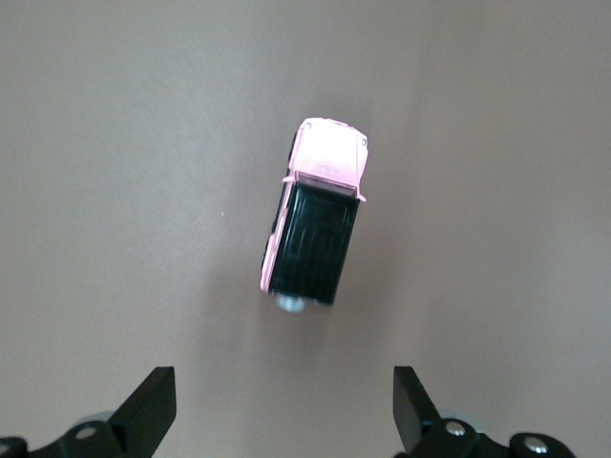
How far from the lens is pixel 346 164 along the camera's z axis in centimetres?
21.7

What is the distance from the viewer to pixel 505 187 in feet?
0.963

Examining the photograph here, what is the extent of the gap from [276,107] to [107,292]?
178 mm

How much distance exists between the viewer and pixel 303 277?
20.4cm

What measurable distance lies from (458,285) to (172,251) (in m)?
0.221

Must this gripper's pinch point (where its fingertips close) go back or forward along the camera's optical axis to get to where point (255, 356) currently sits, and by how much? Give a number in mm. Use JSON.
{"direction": "forward", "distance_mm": 113}

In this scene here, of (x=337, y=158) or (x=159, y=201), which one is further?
(x=159, y=201)

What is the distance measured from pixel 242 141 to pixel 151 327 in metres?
0.149

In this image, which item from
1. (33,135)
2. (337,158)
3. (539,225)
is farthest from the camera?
(539,225)

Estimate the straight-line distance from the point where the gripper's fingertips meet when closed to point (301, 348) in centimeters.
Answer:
12.0

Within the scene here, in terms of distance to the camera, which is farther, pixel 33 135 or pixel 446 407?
pixel 446 407

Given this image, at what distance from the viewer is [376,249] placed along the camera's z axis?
11.15 inches

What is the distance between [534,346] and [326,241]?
0.227 m

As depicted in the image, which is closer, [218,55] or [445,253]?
[218,55]

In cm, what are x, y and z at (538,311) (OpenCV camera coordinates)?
(19.2, 6.5, 30.6)

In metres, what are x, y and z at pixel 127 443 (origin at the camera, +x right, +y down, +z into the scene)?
(-0.055, 0.064, 0.112)

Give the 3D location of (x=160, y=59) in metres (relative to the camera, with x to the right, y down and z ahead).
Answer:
(-0.101, -0.119, 0.252)

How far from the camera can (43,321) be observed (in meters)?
0.255

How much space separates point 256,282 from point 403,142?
0.152 m

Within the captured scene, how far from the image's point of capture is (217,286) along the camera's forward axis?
0.883 feet

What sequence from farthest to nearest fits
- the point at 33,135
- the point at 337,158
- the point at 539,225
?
the point at 539,225 > the point at 33,135 > the point at 337,158

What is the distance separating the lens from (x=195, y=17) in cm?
25.3

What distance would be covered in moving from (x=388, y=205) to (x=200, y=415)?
0.212 metres

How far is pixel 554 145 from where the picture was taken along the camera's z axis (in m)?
0.296

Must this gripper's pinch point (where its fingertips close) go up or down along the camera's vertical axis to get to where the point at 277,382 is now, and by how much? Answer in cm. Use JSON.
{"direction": "down", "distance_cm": 5.1}

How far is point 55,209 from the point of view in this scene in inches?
9.85

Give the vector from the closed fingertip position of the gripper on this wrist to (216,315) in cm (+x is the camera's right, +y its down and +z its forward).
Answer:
(-5.7, -0.2, 10.6)
